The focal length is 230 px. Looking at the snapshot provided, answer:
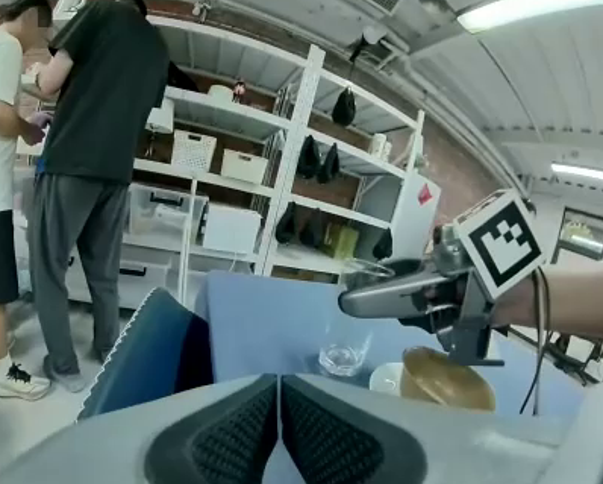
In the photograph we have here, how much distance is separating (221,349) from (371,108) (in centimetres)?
191.2

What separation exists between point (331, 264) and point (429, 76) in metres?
2.51

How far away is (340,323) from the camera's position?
0.24 meters

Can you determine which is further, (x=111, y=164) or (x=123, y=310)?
(x=123, y=310)

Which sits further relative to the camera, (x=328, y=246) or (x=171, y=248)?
(x=328, y=246)

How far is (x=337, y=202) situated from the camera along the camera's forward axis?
228.7 cm

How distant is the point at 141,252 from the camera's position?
1.15 metres

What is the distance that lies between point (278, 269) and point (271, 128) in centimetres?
115.6

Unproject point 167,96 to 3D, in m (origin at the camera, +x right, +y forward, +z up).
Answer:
(-0.688, 1.004, 0.796)

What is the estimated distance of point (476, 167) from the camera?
317.4cm

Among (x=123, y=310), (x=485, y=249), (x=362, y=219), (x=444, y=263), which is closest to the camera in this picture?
(x=485, y=249)

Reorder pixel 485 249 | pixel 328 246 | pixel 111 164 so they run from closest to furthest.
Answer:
pixel 485 249
pixel 111 164
pixel 328 246

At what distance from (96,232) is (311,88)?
1385mm

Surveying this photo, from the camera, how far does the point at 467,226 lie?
0.18m

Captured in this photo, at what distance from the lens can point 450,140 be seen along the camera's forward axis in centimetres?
280.6

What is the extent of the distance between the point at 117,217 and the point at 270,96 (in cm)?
158.9

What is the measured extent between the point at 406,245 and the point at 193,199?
1749 millimetres

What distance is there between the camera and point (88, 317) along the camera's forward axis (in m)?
1.02

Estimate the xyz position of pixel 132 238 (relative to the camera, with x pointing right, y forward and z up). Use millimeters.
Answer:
(-921, 1066, 34)

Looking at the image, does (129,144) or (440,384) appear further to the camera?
(129,144)

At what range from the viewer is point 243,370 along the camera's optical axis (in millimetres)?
214

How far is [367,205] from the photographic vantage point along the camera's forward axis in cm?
212.9

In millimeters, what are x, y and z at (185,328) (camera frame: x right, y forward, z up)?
(-175, 304, -130)
